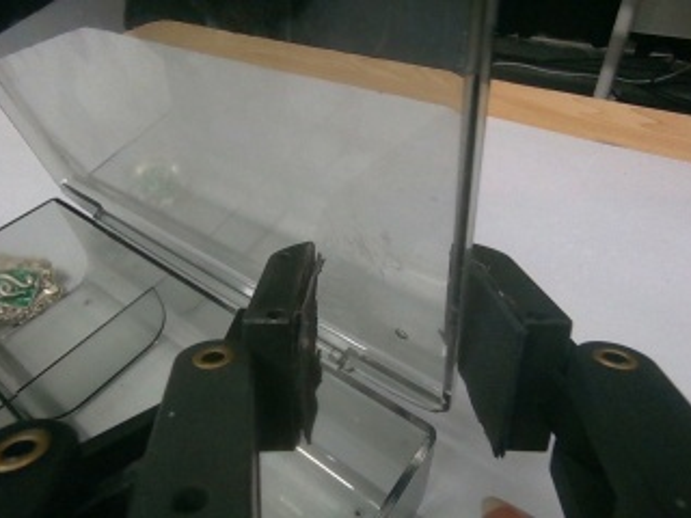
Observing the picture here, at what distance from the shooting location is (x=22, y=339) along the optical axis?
198 mm

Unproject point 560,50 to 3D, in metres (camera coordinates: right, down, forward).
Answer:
(0.856, -0.831, 1.873)

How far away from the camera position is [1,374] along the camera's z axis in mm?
186

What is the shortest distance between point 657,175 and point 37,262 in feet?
1.00

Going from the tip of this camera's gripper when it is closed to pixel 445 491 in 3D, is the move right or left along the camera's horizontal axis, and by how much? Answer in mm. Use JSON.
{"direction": "right", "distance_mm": 24}

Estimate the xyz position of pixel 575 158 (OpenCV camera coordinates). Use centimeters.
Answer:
(13.0, -5.7, 26.6)

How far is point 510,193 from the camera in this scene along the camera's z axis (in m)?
0.25

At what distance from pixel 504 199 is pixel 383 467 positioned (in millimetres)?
155

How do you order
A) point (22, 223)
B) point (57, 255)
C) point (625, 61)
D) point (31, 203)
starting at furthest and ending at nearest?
1. point (625, 61)
2. point (31, 203)
3. point (57, 255)
4. point (22, 223)

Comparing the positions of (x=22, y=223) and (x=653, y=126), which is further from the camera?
(x=653, y=126)

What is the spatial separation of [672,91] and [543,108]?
1598mm

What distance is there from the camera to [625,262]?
0.21 m

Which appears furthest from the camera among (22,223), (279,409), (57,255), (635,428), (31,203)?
(31,203)

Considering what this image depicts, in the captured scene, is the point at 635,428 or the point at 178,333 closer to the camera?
the point at 635,428

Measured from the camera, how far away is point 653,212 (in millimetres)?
228

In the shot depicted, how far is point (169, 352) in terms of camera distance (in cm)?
18.7

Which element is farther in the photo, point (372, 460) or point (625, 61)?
point (625, 61)

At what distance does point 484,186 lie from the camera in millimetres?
253

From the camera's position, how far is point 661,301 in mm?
189

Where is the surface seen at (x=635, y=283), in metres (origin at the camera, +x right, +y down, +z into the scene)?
(0.121, 0.010, 0.197)

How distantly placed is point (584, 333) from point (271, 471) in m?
0.13

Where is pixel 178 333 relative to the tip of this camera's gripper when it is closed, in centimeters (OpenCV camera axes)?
(-7.6, 2.4, 8.0)

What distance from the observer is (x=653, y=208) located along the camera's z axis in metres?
0.23

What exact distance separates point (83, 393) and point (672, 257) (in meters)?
0.25

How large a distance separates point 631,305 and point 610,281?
14mm

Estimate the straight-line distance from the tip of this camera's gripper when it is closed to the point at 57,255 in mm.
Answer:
166

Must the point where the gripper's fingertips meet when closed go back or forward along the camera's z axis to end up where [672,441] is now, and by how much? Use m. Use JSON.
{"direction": "back", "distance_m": 0.059}
